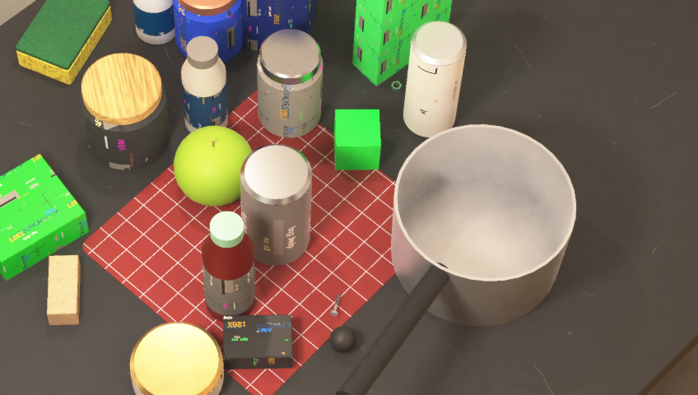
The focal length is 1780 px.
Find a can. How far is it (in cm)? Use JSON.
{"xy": [434, 77], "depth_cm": 171.0}
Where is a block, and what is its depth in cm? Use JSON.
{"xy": [356, 139], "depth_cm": 174.8}
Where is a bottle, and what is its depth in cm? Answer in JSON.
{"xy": [228, 267], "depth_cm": 159.9}
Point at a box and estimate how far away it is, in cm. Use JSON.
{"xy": [35, 216], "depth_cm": 169.6}
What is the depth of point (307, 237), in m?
1.710
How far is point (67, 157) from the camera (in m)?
1.777
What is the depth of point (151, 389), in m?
1.611
